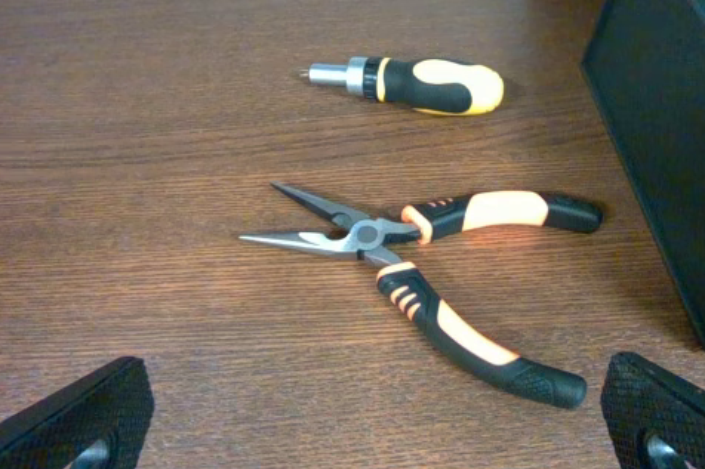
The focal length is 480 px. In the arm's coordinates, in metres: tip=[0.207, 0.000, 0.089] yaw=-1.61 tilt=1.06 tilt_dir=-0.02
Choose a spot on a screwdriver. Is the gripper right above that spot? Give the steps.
Screwdriver: pixel (443, 86)
Spot straight below the gripper: (387, 454)
Gap right in the image ~ 0.030 m
Gap up in the image ~ 0.169 m
Image right, in the arm's axes = (cos(yaw), sin(yaw)) = (cos(-1.61), sin(-1.61)) = (-0.039, -0.999)
Image up, in the arm's axes = (-sin(yaw), cos(yaw)) = (0.999, -0.039)
Move = gap right * image right + gap up * image up = 0.030 * (-0.039, -0.999) + 0.169 * (0.999, -0.039) = (0.168, -0.037) m
New position = tip + move = (0.207, 0.000) + (0.168, -0.037) = (0.375, -0.037) m
Length of the move = sqrt(0.168**2 + (-0.037)**2) = 0.172 m
Lined up (within 0.02 m)? 0.172 >= 0.02, so no
